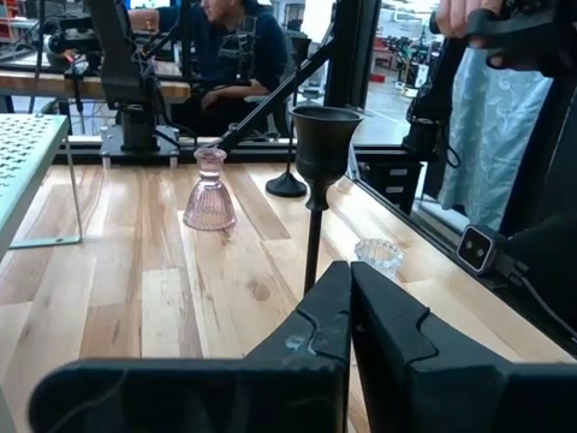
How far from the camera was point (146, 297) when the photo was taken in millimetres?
379

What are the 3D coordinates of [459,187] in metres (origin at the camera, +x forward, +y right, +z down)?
(1.823, 0.827, -0.142)

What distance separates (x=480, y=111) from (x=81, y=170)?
161.0cm

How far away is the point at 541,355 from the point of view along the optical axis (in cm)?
34.3

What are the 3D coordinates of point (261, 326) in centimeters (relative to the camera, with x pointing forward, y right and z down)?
(35.4, -2.4, 10.0)

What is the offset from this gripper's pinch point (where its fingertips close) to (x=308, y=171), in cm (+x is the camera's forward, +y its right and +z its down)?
(6.6, -0.9, -4.0)

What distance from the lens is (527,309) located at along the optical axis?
40.6 centimetres

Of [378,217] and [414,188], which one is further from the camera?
[414,188]

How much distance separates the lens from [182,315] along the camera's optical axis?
360 mm

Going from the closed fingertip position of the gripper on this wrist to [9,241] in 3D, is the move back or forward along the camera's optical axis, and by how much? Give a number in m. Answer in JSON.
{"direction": "forward", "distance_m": 0.096}

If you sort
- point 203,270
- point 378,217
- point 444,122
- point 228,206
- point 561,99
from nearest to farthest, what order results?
point 203,270 < point 228,206 < point 378,217 < point 444,122 < point 561,99

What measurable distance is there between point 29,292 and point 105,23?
1.337 ft

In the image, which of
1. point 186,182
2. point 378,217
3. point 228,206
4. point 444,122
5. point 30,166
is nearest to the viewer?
point 30,166

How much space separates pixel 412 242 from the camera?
0.529m

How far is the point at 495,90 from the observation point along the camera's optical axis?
153.5 centimetres

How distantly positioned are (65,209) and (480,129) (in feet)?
5.520

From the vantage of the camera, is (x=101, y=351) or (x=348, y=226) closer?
(x=101, y=351)

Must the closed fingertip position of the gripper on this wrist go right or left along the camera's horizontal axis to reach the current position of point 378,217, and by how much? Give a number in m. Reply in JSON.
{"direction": "right", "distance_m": 0.121}

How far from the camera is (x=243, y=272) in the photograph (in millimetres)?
432

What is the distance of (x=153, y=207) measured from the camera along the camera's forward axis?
0.562 metres

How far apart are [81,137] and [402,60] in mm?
3146

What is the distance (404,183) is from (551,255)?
0.439 meters

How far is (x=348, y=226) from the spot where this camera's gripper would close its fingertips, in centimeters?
45.3

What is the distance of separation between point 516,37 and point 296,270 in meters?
0.315

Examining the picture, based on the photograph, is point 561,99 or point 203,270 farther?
point 561,99

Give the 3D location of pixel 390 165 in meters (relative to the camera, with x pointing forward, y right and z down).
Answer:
(0.854, 0.227, -0.113)

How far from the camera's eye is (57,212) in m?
0.525
